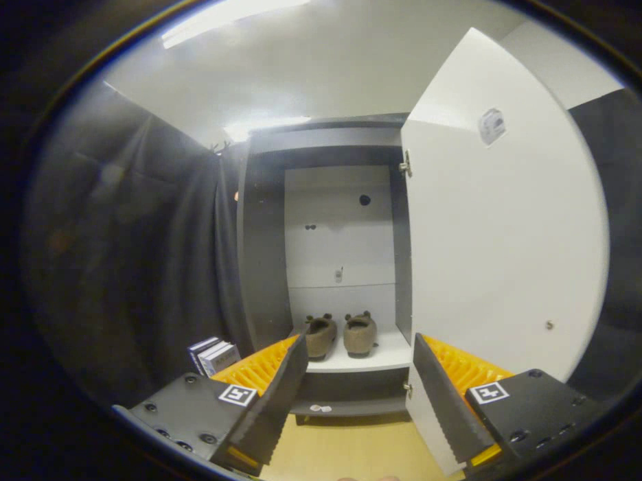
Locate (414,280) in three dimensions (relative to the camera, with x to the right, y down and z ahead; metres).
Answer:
(0.180, 0.089, 0.404)

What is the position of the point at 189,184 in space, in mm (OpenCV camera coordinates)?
(-602, -286, 854)

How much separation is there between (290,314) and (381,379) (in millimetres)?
384

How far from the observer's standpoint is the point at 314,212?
73.6 centimetres

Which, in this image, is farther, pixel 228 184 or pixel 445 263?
pixel 228 184

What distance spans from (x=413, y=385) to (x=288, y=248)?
0.580 metres

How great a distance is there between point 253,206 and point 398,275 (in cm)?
46.8

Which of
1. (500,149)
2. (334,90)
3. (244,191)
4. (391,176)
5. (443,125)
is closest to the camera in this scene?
(500,149)

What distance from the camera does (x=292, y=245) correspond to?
2.402ft

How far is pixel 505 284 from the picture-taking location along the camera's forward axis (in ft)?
0.493

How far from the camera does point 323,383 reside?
573 millimetres

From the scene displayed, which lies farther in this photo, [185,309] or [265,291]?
[185,309]

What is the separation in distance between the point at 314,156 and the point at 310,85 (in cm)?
80.3

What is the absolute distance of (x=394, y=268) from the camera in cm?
69.4

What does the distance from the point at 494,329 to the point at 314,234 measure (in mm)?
615

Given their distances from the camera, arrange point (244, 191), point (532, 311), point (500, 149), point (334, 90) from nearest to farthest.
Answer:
point (532, 311) < point (500, 149) < point (244, 191) < point (334, 90)

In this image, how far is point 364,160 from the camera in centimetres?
60.0

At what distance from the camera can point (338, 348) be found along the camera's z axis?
51.9cm

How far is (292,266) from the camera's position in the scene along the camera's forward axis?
2.385 ft

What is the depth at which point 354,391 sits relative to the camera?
0.516 meters

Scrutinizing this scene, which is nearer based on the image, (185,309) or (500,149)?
(500,149)

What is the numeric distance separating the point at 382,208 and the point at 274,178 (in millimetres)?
359

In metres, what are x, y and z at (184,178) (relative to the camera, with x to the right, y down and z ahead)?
(-0.619, -0.313, 0.825)
